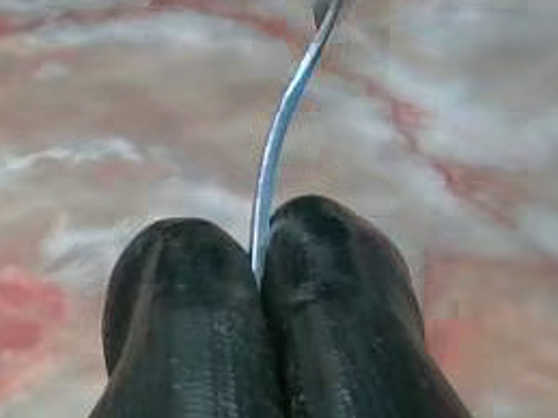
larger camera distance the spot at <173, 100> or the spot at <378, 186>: the spot at <173, 100>
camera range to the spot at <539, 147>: 362 millimetres
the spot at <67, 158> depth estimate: 351 millimetres
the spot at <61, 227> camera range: 306 millimetres
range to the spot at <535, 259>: 294 millimetres
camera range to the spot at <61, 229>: 305 millimetres
